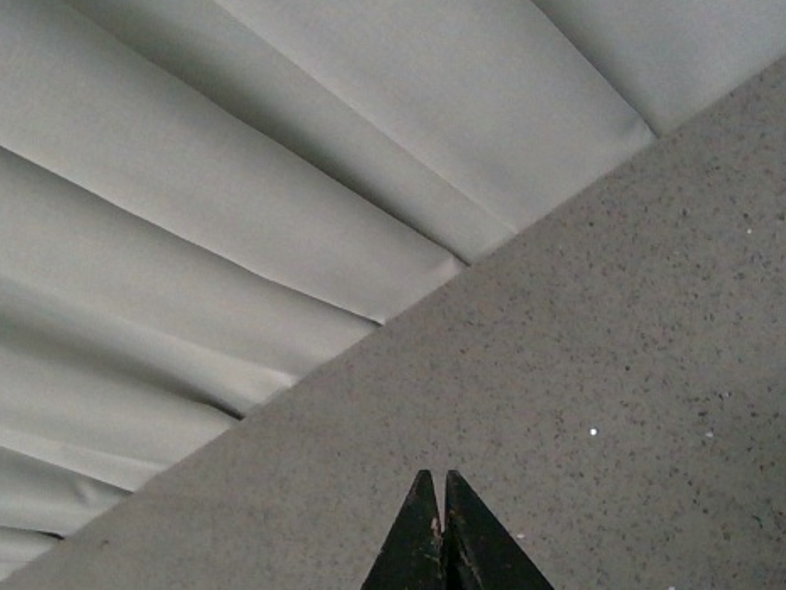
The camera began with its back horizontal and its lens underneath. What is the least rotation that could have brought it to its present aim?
about 53°
